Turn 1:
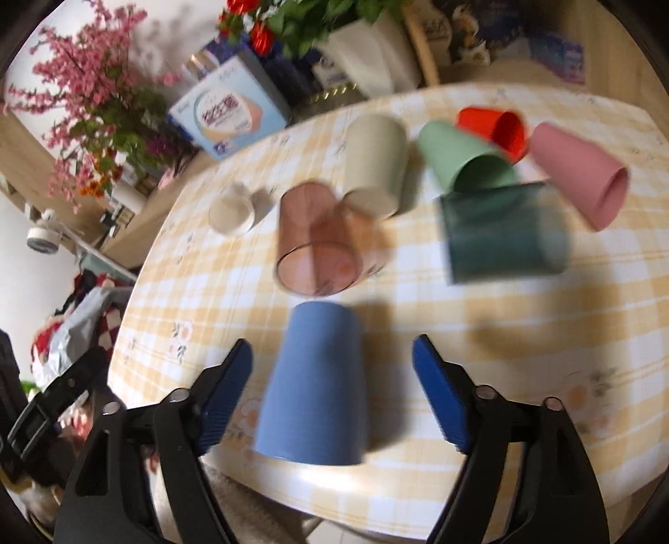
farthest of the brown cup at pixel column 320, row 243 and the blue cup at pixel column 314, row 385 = the brown cup
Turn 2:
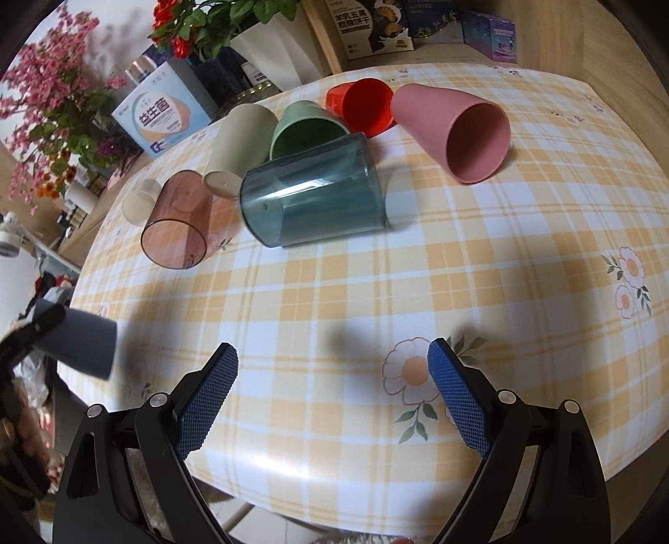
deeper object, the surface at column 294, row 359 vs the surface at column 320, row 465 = the surface at column 294, row 359
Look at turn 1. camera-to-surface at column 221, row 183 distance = 491 millimeters
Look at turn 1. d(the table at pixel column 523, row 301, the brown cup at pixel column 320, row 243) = 161 millimeters
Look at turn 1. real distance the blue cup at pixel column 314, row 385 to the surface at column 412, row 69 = 532 millimeters
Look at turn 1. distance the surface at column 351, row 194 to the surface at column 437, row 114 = 229 millimeters
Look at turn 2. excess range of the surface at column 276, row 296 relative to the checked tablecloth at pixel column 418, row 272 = 27 millimeters
